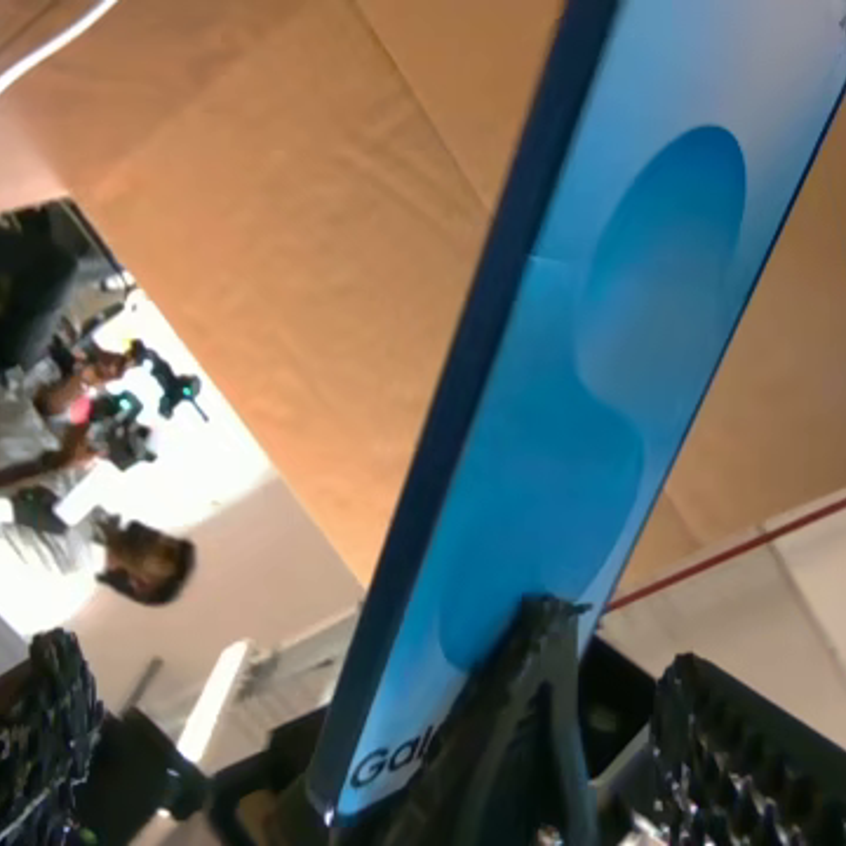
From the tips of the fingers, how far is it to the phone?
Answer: 9.7 centimetres.
